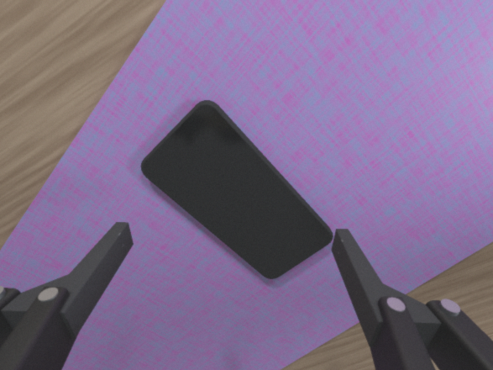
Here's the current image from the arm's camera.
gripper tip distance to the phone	8 cm
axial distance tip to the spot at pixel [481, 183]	9 cm
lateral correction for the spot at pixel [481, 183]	Right
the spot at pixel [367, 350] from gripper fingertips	28 cm
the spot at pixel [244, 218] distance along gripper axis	8 cm
